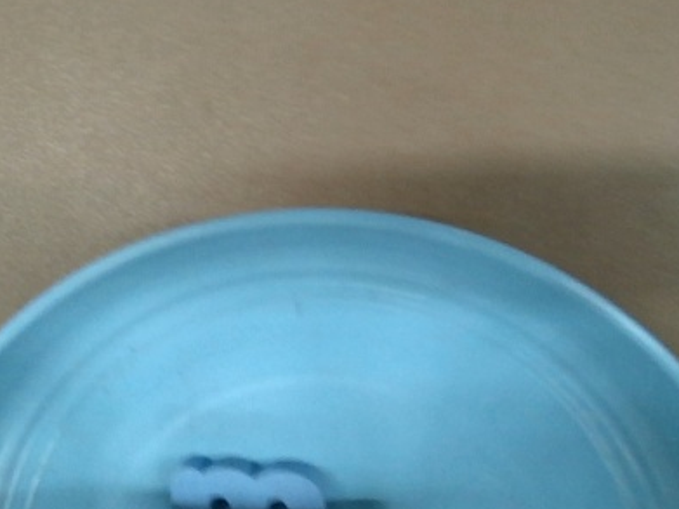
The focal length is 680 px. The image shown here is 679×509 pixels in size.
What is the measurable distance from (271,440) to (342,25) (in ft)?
0.32

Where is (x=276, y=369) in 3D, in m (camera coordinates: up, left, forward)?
(-0.027, 0.015, 0.159)

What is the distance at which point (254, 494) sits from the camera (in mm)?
155

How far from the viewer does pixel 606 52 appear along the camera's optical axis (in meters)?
0.15

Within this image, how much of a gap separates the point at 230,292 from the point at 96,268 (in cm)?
3.1

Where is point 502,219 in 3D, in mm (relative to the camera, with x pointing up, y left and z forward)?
(8, -37, 159)

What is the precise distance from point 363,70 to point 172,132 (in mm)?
46

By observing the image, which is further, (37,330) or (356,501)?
(356,501)

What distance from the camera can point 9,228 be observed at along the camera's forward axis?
162mm

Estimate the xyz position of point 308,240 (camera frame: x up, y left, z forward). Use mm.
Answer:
(3, 7, 140)

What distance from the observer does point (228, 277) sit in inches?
5.88

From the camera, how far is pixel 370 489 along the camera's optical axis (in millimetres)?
161

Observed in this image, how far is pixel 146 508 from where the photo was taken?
0.16 m

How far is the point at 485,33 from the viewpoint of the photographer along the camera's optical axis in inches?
6.11

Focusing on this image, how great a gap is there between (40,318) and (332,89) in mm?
82

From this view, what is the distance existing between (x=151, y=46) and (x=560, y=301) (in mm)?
106

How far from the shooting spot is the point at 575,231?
0.16 meters

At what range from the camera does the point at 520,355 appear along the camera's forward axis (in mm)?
152

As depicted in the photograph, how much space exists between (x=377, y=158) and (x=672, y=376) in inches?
3.03

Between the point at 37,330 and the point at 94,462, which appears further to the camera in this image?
the point at 94,462

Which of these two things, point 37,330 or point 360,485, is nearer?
point 37,330
